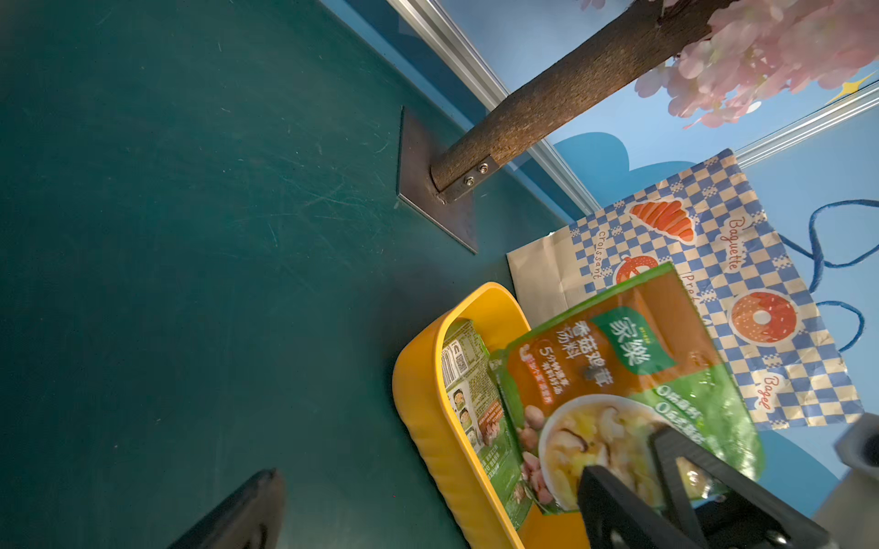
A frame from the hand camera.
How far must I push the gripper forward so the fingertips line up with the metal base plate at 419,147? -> 33.5 centimetres ahead.
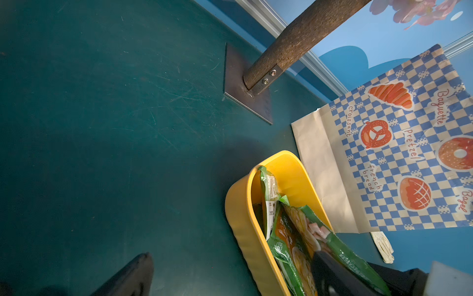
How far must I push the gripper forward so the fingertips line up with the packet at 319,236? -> 7.8 centimetres ahead.
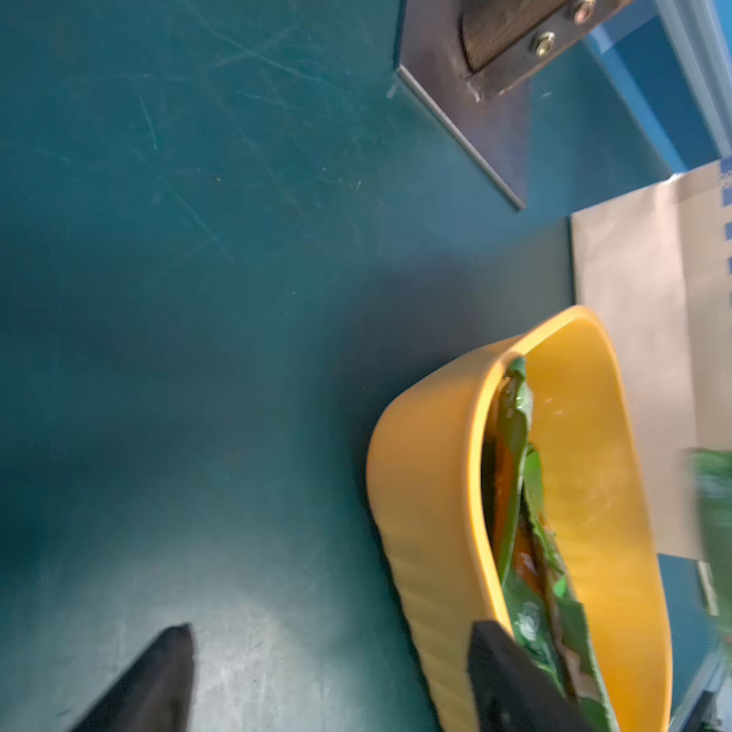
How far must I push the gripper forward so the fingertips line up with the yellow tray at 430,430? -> 6.0 centimetres ahead.
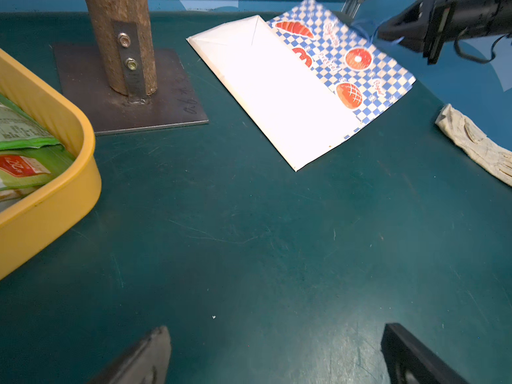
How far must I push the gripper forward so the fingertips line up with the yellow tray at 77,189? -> 7.8 centimetres ahead.
